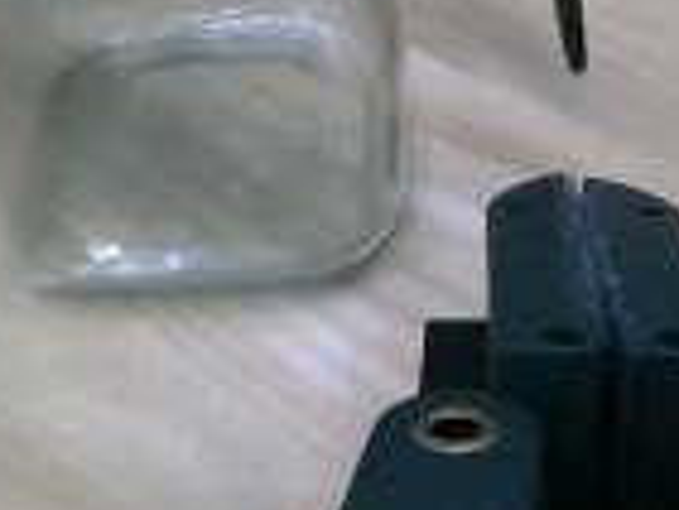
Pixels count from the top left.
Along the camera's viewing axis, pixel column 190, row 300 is 17.9 cm out.
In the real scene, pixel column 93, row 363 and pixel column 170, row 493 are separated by 2.8 cm, point to point.
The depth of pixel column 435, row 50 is 21.3 cm.
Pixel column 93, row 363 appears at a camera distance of 17.3 cm.
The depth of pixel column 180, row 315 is 17.8 cm.
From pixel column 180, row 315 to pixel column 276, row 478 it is 3.6 cm.
